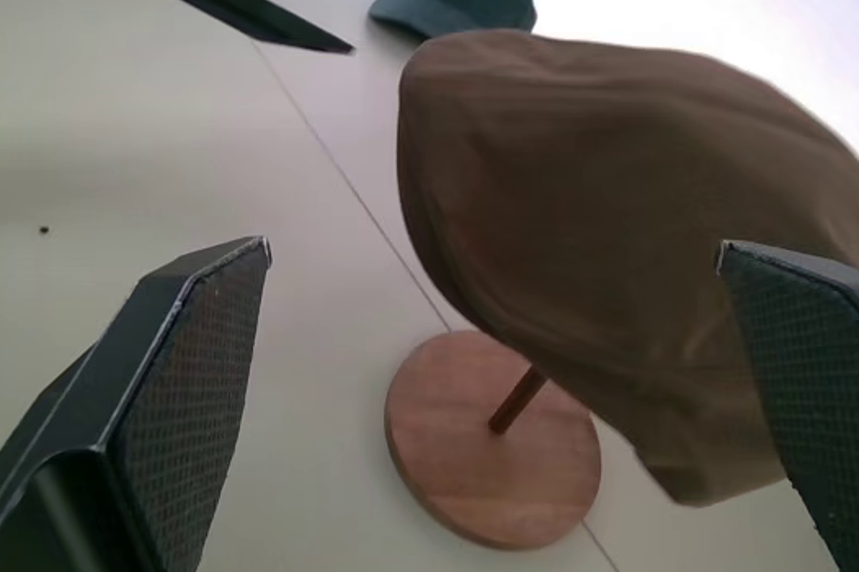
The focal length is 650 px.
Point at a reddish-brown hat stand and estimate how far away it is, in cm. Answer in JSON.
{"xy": [505, 468], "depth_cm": 38.2}
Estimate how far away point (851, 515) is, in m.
0.07
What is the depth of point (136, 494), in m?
0.06
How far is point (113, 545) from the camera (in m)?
0.06
